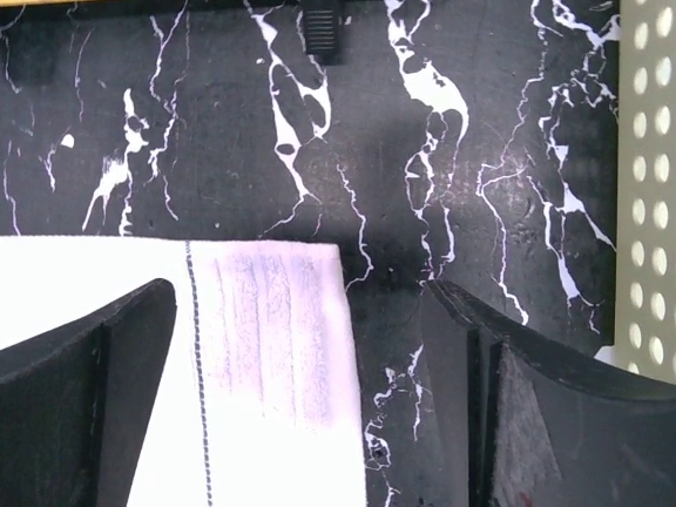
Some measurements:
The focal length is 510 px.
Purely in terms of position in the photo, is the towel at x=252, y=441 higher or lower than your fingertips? lower
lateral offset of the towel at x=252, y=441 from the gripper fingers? 2.4 centimetres to the left
